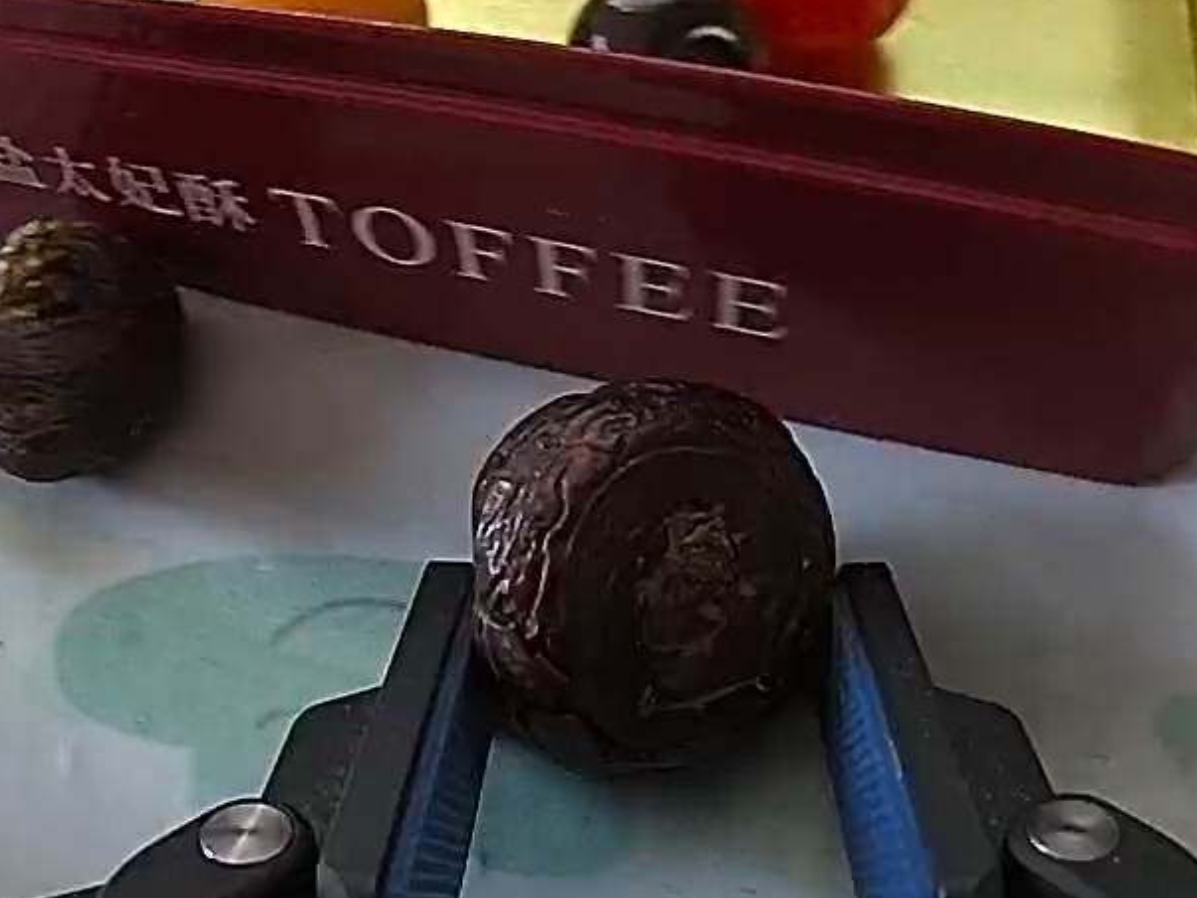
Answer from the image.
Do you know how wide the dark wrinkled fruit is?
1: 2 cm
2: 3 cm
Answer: 2
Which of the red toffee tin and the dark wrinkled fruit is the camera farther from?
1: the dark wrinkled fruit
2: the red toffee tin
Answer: 2
